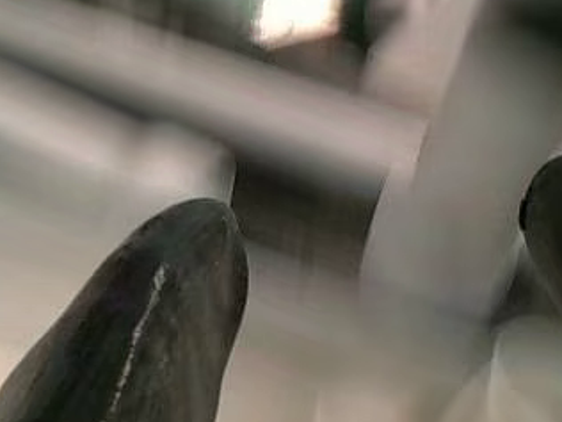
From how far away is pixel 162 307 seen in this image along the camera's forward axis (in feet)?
0.235

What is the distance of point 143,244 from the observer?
0.273 ft

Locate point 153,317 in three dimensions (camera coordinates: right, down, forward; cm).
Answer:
(-1.2, 1.0, 7.0)

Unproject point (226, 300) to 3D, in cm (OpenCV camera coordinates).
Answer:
(-0.7, 1.1, 9.3)

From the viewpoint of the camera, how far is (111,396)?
64mm

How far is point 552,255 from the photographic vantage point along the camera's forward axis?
95 millimetres

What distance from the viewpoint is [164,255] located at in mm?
78

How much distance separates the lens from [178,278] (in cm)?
7.7

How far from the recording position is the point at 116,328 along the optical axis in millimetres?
68

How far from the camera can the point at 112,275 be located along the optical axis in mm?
78

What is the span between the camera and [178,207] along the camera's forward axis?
3.86 inches
